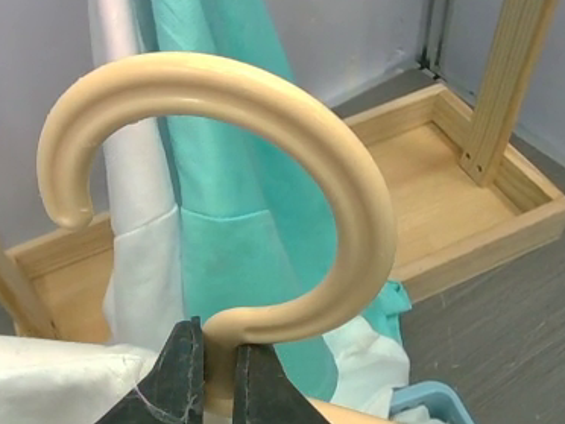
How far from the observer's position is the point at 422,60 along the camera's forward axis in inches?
36.55

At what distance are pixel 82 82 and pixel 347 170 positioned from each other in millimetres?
43

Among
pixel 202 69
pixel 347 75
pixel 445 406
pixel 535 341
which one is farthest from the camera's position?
pixel 347 75

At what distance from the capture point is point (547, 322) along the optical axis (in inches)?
23.61

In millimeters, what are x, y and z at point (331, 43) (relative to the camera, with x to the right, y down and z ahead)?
(63, -220, 816)

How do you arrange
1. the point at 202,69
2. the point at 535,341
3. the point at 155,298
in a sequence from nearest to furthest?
the point at 202,69, the point at 155,298, the point at 535,341

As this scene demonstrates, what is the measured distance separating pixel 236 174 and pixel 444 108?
58.6 cm

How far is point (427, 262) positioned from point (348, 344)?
14.5 centimetres

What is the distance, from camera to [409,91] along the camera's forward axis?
85.6cm

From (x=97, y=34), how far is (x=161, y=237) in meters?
0.08

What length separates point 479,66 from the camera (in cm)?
88.1

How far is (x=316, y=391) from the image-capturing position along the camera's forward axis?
301 millimetres

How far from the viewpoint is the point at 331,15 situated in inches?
31.07

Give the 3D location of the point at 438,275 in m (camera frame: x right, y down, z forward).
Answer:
(0.154, 0.065, 0.607)

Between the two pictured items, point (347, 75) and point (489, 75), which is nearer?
point (489, 75)

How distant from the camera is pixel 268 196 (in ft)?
1.38

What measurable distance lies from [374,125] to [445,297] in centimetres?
24.0

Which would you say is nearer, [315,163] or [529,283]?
[315,163]

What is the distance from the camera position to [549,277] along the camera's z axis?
635mm

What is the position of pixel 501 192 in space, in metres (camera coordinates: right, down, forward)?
(0.247, -0.021, 0.704)

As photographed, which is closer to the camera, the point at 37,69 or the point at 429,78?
the point at 37,69

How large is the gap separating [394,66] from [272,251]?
716mm

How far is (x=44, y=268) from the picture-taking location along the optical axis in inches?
25.81
